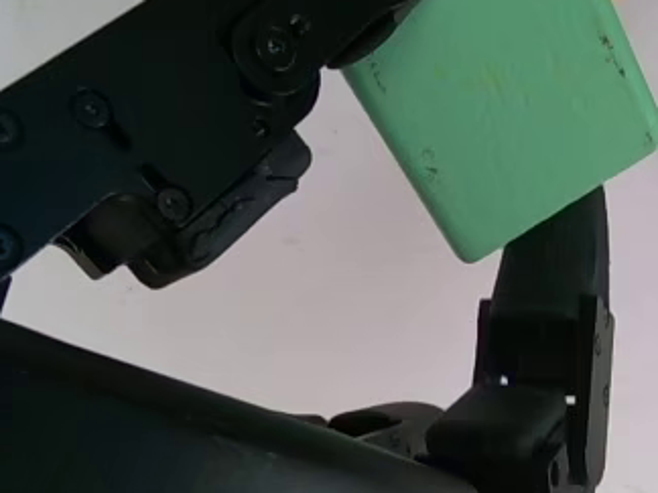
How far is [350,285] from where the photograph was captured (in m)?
0.397

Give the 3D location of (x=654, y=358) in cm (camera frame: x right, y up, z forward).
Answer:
(19.2, -6.5, 44.9)

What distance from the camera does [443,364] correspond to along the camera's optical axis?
0.437m

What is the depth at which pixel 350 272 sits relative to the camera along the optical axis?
39.1cm

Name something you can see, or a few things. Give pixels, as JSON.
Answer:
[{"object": "green block", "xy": [502, 72]}]

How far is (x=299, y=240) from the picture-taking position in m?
0.377

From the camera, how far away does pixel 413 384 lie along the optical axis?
0.446m

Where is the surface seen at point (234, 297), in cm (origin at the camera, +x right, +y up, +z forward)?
(-4.5, -2.5, 39.6)

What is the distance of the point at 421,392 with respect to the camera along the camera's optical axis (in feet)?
1.475

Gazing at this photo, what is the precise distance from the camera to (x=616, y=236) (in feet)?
1.278

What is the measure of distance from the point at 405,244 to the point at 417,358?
80 mm

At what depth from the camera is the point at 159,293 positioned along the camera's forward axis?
0.390m

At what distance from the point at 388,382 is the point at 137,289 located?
0.146m
